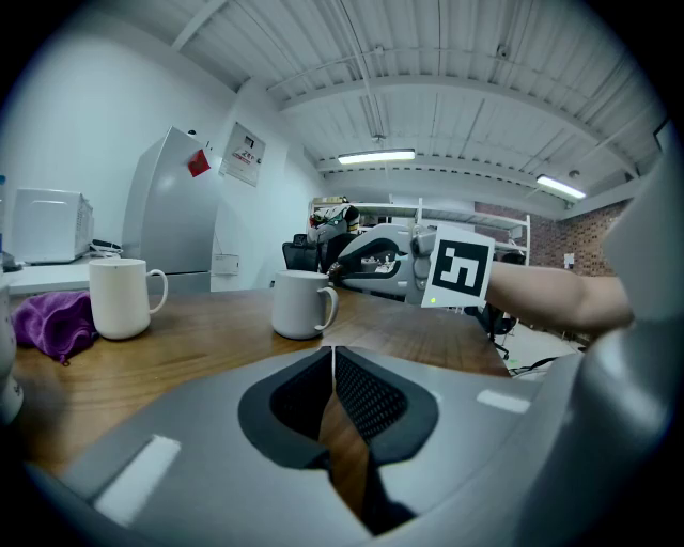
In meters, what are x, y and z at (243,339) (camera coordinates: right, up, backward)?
(-0.143, -0.097, -0.204)

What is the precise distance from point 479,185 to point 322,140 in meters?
2.94

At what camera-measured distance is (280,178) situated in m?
1.87

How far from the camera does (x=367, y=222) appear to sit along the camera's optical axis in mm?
3039

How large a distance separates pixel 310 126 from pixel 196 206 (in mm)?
2188

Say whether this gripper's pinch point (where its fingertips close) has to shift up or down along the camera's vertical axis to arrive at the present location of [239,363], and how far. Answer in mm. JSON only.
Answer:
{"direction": "down", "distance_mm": 51}

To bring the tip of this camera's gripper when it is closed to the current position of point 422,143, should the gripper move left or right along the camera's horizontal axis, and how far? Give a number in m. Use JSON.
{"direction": "right", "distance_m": 1.267}

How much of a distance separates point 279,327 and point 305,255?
131.2 cm

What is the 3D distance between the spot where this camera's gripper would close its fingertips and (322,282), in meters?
0.14

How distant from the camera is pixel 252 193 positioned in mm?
1507

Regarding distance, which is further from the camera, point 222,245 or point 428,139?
point 428,139

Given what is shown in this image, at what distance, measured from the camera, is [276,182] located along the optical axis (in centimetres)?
180.5

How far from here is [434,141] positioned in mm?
1867

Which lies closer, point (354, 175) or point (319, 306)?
point (319, 306)

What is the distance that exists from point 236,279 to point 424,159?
11.000 ft

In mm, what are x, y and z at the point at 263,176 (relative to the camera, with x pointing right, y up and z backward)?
(-897, 1104, -1589)

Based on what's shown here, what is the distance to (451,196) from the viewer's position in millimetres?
2458

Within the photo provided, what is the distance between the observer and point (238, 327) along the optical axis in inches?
9.16

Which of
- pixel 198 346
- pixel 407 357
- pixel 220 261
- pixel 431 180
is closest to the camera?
pixel 198 346

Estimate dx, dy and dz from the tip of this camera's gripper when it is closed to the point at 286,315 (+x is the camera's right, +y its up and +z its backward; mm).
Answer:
(-88, -9, -115)

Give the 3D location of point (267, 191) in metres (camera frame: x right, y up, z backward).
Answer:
(-0.874, 0.960, -1.697)

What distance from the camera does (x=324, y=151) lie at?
8.290ft

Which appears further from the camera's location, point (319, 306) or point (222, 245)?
point (222, 245)

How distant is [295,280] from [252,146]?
6.459ft

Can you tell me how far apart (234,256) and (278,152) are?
4.709 ft

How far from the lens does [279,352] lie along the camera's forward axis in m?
0.19

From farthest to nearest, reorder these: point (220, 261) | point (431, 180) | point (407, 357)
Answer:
point (431, 180)
point (220, 261)
point (407, 357)
